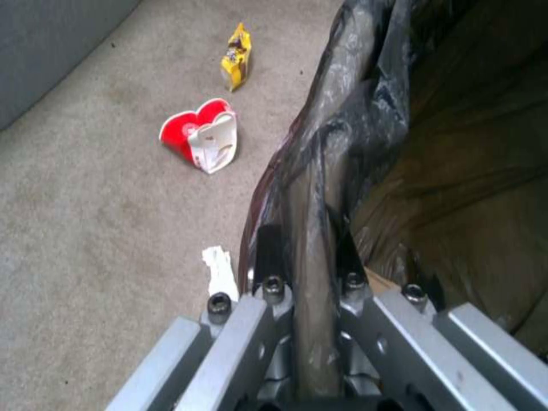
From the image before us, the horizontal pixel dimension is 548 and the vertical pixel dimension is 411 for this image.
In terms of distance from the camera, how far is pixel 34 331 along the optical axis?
34.6 centimetres

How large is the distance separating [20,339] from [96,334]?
0.281ft

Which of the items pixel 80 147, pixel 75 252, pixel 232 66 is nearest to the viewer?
pixel 75 252

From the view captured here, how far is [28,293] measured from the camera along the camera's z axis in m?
0.36

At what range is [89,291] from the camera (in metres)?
0.38

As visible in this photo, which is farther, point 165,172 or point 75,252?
point 165,172

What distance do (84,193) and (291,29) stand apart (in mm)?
661

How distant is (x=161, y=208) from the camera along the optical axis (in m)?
0.46

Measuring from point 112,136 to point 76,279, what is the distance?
0.739 ft

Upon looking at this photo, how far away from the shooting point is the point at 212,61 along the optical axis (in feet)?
2.28

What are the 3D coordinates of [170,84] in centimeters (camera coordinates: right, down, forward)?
(-23.0, -20.6, 62.5)

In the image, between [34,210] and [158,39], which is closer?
[34,210]

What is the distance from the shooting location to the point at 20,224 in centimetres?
40.7

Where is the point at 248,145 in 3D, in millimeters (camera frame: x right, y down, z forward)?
(-49, -92, 565)

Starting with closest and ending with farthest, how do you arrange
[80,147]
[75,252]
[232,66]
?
[75,252]
[80,147]
[232,66]

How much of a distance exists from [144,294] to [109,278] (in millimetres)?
52

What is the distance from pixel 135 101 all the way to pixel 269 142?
0.29 meters

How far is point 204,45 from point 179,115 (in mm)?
281

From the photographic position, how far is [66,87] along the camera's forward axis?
57.0 centimetres

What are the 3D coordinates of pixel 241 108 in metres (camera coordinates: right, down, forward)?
(-0.070, -0.165, 0.623)

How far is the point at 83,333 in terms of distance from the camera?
0.35 meters

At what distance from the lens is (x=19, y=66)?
49.5 centimetres

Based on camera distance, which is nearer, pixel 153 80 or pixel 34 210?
pixel 34 210
